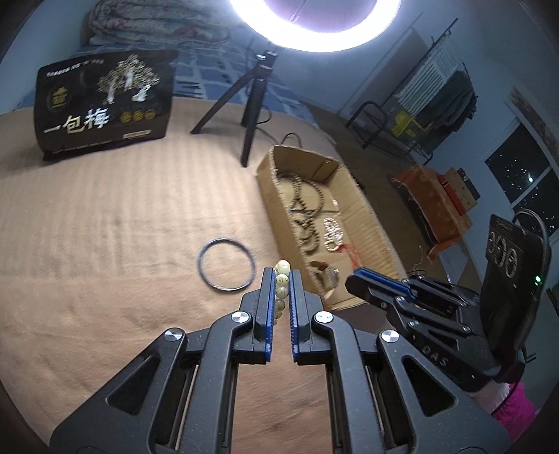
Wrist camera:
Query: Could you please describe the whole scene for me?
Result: A black gripper reaches over a light brown surface, holding some pale, rounded beads between its fingers. On the surface are a dark ring-shaped band, a divided wooden box with jewelry in it, and a black pouch with a printed design. A tripod with a bright ring light stands at the far side, and clothes hang on a drying rack in the background.
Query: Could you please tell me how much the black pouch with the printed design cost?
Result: I'm sorry, but the photo doesn't show what the pouch cost.
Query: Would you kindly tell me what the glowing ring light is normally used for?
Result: It is normally used to give even lighting for photos or videos.
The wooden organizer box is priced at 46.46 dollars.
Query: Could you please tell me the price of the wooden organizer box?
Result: 46.46 dollars
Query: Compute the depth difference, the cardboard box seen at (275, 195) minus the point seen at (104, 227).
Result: 3.6 in
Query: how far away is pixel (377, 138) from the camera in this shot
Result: 83.8 in
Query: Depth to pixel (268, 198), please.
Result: 12.4 in
